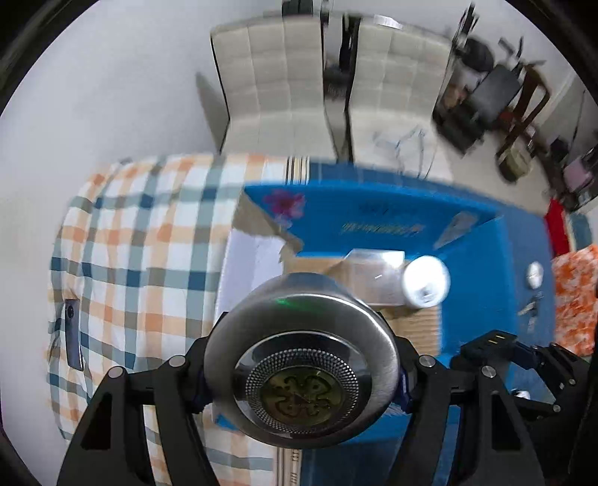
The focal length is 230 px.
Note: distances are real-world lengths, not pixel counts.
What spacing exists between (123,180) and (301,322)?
0.503 metres

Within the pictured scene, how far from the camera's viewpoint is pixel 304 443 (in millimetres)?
70

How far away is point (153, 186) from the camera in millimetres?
358

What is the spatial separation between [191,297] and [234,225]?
15.7cm

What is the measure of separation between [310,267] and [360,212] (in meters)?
0.102

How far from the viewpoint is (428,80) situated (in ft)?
1.988

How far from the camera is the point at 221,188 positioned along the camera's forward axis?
355 mm

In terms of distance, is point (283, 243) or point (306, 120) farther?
point (306, 120)

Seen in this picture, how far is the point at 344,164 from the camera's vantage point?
1.181 feet

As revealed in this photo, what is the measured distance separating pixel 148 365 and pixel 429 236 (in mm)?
457

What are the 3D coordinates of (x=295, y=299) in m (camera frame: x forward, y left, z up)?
(0.069, 0.001, -0.014)

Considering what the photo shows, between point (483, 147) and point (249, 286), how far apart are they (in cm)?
208.5

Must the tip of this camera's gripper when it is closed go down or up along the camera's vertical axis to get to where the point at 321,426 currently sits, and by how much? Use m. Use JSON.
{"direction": "down", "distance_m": 0.030}

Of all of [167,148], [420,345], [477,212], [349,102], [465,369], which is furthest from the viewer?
[349,102]

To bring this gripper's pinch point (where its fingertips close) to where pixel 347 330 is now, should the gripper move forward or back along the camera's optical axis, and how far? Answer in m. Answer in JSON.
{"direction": "back", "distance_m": 0.062}

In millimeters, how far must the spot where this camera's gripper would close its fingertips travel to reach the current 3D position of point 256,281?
146

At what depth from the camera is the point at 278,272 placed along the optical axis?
0.292m

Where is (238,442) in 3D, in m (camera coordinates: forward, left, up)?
(0.243, 0.090, -0.276)

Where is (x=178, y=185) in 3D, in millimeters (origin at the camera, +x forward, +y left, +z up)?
(358, 218, 122)

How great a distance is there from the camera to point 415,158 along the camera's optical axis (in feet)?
2.344

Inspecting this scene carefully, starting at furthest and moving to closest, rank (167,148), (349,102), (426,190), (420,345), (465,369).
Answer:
(349,102) > (167,148) > (426,190) > (420,345) > (465,369)

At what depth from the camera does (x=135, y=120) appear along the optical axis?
46.1 centimetres

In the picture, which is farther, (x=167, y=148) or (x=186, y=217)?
(x=167, y=148)

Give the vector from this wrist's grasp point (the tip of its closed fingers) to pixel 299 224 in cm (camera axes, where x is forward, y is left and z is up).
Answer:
(14.2, 0.0, 7.0)

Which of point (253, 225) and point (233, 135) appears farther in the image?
point (233, 135)

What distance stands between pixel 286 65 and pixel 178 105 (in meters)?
0.428

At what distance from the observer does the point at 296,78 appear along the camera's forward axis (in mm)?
672
